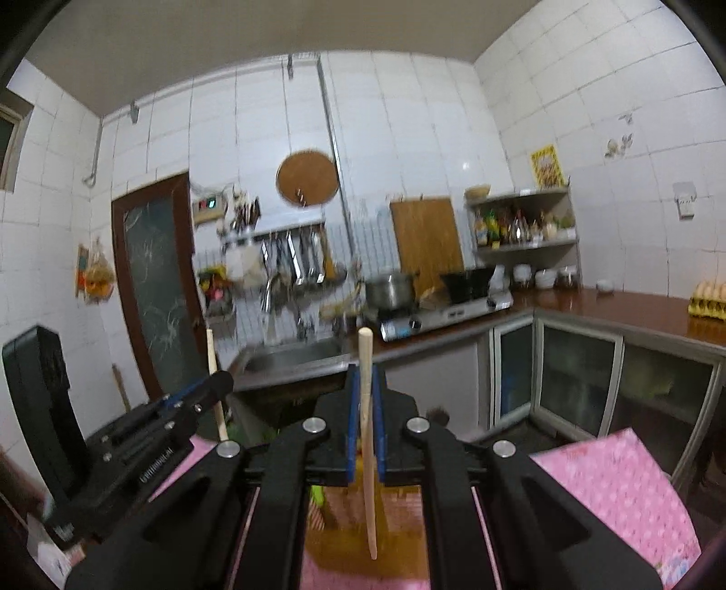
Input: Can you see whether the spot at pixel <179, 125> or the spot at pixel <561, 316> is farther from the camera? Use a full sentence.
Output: In terms of distance to the camera, between the spot at pixel <179, 125> and the spot at pixel <561, 316> the larger belongs to the spot at pixel <179, 125>.
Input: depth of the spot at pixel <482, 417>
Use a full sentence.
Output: The spot at pixel <482, 417> lies at roughly 1.30 m from the camera.
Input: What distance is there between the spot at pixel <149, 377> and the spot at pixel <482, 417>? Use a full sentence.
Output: The spot at pixel <149, 377> and the spot at pixel <482, 417> are 2.05 m apart.
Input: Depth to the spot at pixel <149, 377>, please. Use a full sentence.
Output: In camera coordinates, the spot at pixel <149, 377> has a depth of 1.40 m.
